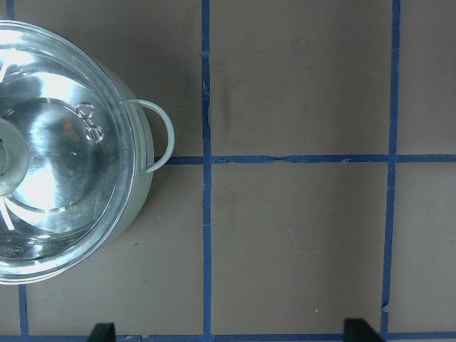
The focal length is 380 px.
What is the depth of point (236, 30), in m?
0.461
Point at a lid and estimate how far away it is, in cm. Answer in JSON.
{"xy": [37, 153], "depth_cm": 38.7}
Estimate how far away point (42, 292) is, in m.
0.494
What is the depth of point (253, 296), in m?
0.493
